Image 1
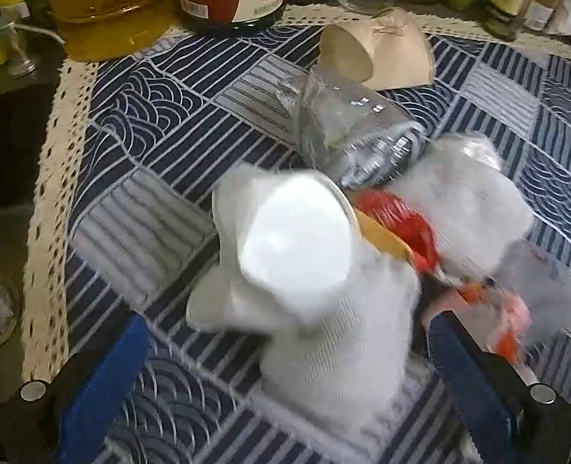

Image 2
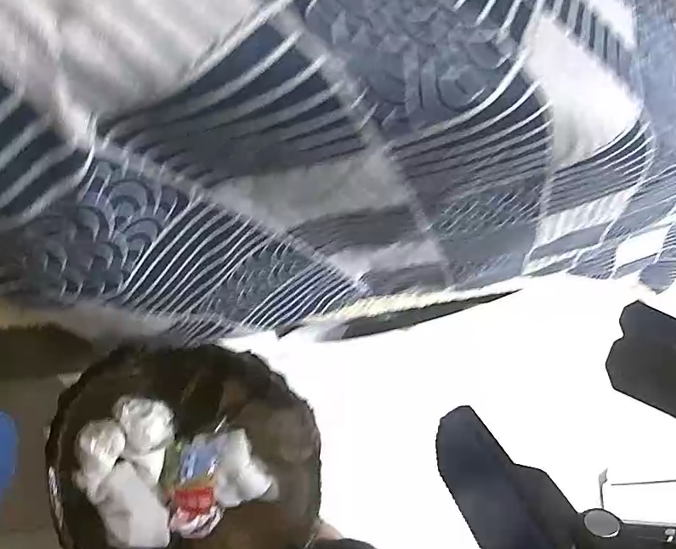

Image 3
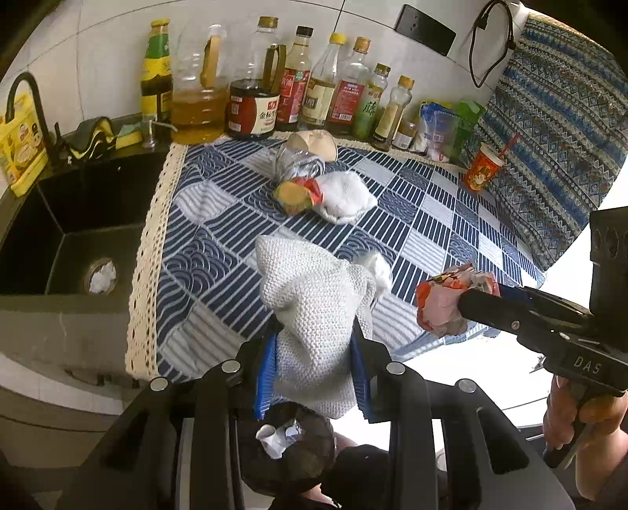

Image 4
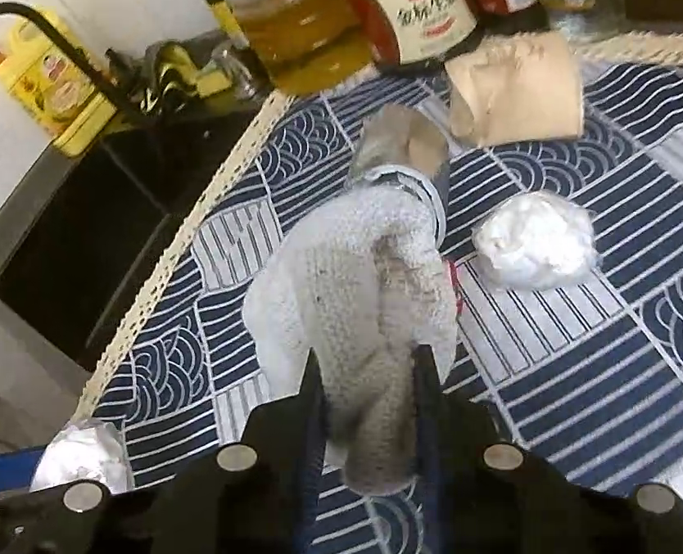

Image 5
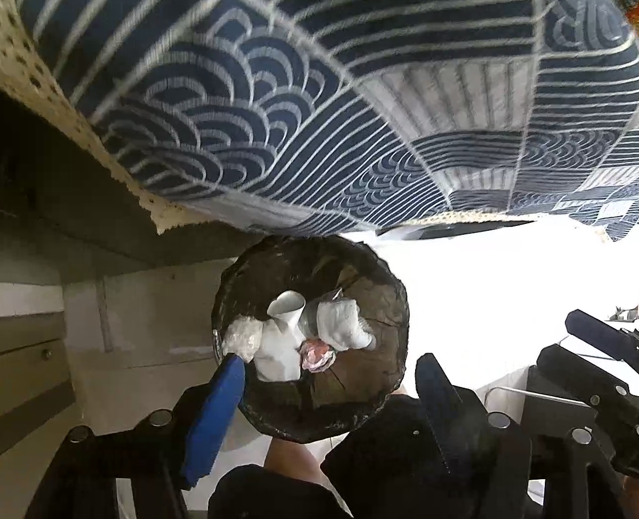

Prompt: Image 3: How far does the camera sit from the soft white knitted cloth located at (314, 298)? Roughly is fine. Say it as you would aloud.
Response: One hundred one millimetres.

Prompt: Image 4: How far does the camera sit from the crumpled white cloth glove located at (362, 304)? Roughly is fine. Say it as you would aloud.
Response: One hundred thirteen millimetres.

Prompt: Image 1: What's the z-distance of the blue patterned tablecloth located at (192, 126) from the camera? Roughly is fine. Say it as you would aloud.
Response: Two hundred fifty-three millimetres.

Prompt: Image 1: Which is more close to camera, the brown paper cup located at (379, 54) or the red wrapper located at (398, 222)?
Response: The red wrapper.

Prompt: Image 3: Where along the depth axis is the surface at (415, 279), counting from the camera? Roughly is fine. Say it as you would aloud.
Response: Three hundred fifteen millimetres.

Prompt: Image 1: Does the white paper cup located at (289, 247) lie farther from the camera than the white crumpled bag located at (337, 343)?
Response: No.

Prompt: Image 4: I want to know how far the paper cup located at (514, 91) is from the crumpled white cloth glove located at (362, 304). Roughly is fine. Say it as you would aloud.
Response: Two hundred eleven millimetres.

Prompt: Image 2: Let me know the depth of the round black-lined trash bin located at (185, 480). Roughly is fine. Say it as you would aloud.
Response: Four hundred forty-six millimetres.

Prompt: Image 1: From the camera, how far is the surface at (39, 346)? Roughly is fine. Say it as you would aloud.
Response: One hundred seventy-eight millimetres.

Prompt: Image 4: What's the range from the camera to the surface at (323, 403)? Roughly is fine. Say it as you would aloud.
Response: One hundred eight millimetres.

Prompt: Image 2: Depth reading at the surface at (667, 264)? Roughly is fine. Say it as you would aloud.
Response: Six hundred eighty millimetres.

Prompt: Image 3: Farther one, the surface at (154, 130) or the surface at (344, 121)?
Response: The surface at (344, 121).

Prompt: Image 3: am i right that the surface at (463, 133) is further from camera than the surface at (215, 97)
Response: Yes.

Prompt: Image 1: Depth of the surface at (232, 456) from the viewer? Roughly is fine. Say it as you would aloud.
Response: One hundred sixty-eight millimetres.

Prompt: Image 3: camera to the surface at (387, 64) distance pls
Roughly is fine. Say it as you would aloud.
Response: Four hundred twenty-three millimetres.

